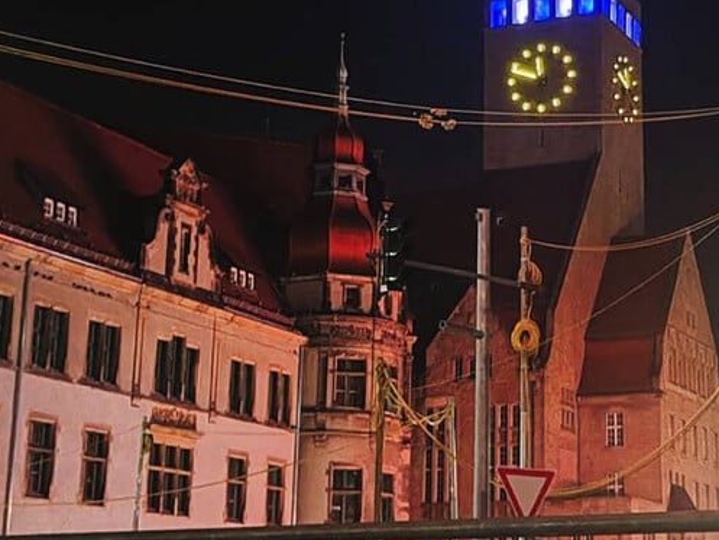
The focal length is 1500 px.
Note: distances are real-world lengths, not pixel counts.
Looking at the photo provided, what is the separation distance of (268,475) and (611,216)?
27.2 m

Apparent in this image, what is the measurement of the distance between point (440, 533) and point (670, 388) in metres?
64.0

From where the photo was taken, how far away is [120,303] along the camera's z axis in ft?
145

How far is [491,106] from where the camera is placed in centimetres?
7416

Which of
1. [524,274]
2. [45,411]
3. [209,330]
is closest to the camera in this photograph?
[524,274]

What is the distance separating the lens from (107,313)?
43.6m

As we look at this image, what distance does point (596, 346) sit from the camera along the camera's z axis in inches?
2710

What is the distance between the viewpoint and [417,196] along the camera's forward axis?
250ft

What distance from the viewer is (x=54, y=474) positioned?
4075 cm

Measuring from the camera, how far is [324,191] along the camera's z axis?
54.9 m

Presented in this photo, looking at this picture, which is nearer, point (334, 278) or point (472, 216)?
point (334, 278)

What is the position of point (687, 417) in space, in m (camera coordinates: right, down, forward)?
(14.98, 6.74, 70.42)

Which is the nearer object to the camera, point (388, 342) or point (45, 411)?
point (45, 411)

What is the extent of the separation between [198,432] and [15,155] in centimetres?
1037

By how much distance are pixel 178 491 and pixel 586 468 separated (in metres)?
25.9

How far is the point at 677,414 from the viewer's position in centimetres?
6878

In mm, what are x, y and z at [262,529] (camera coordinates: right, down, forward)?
(-373, 995, 5788)

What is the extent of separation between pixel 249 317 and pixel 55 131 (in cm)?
887

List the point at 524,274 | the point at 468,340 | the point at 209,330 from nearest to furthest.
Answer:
the point at 524,274, the point at 209,330, the point at 468,340

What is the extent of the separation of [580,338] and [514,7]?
1726cm

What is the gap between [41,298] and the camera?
1618 inches

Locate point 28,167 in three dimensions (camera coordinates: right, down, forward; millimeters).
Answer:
(-9750, -3020, 43569)

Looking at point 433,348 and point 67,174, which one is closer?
point 67,174
